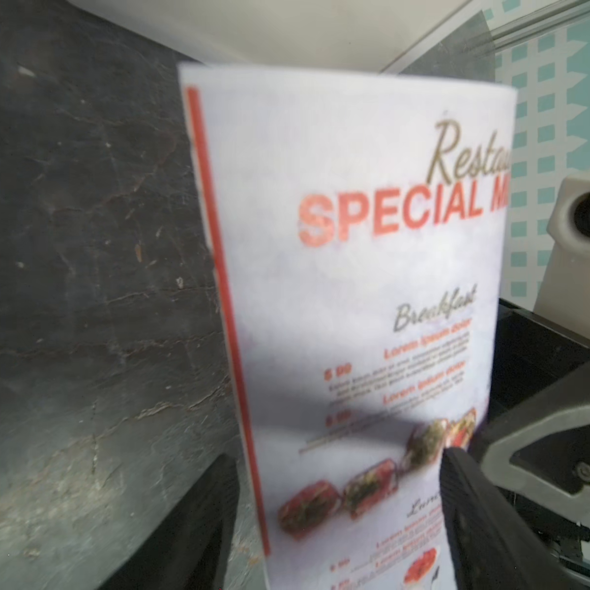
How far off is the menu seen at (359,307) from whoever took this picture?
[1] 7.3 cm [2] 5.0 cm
1
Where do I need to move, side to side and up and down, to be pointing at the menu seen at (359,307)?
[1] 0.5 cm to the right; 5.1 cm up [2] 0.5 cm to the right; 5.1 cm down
1
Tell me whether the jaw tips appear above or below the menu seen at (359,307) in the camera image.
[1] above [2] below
2
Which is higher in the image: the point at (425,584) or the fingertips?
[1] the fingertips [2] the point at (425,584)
1
